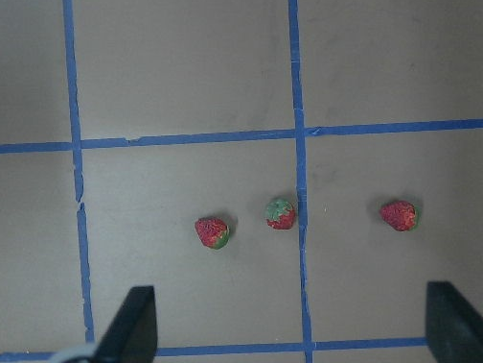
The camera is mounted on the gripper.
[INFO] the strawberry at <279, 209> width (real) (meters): 0.031
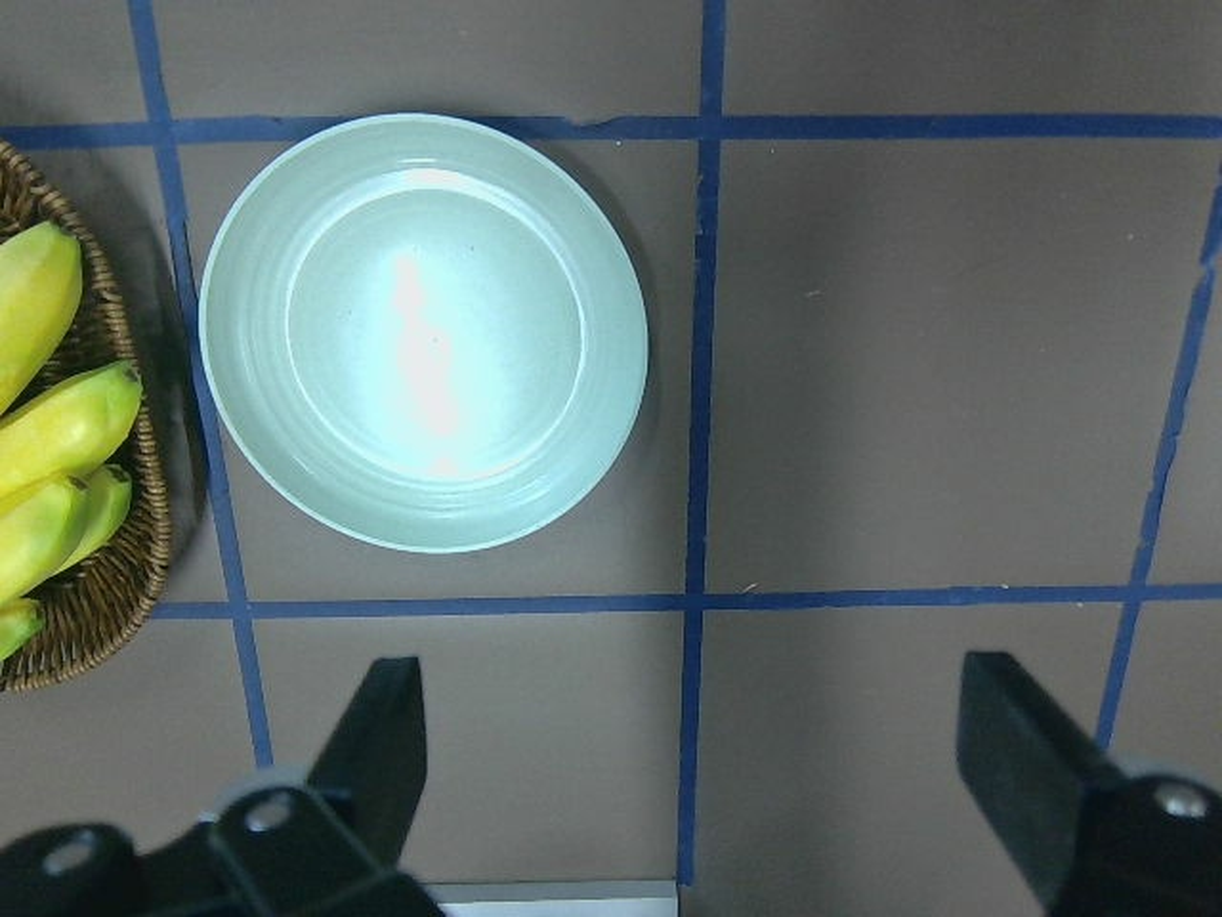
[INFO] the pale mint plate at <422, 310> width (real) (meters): 0.197
